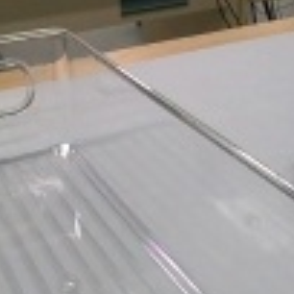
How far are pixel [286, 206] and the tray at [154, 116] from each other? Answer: 87 mm.
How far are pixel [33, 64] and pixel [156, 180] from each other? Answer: 113 mm.
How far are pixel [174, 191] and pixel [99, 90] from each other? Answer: 77 mm.
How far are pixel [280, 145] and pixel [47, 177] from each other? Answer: 140 mm.
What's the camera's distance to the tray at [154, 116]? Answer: 263 mm.
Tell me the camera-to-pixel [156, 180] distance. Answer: 275 mm.
